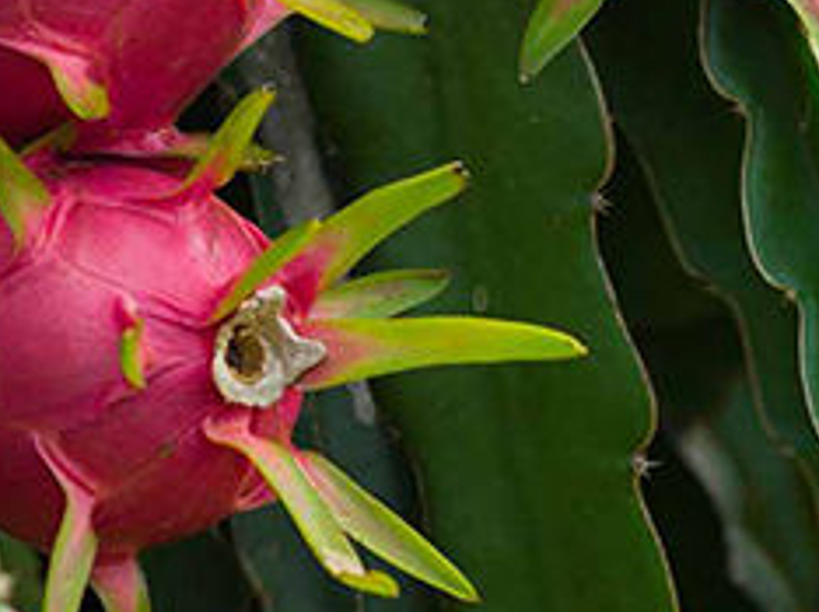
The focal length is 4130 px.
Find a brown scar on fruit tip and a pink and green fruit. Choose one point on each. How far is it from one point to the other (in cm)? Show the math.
Brown scar on fruit tip: at (260, 351), depth ≈ 85.0 cm
Pink and green fruit: at (152, 354), depth ≈ 83.0 cm
Difference in the image plane ≈ 2.1 cm
Depth difference = 85.0 − 83.0 = 2.0 cm
Total distance = √(difference in the image plane² + depth difference²) = √(2.1² + 2.0²) = 2.9 cm
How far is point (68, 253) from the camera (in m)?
0.84
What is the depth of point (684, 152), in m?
1.01
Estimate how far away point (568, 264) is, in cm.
93.8
